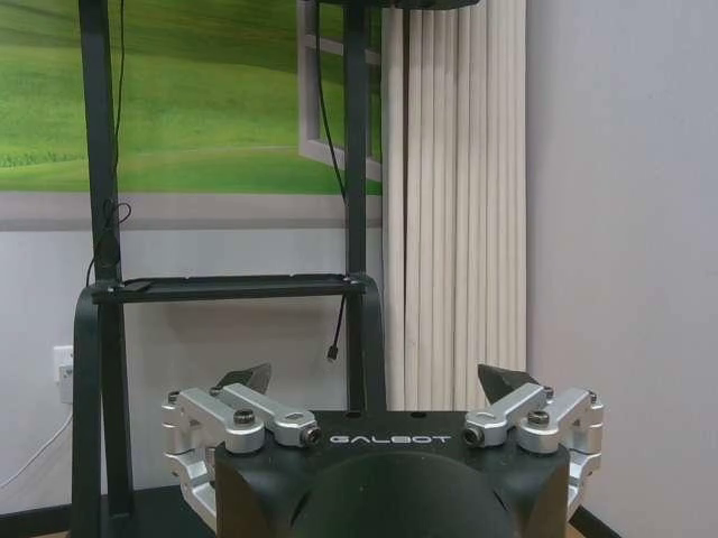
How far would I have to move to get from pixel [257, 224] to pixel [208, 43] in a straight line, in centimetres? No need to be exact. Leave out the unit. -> 43
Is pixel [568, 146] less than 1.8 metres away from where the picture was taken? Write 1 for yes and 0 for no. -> 1
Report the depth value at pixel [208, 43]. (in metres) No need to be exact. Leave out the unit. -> 1.01
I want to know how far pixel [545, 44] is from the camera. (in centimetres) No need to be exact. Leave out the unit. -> 105
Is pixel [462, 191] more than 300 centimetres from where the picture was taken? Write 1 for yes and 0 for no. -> 0
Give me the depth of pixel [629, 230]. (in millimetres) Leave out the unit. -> 867
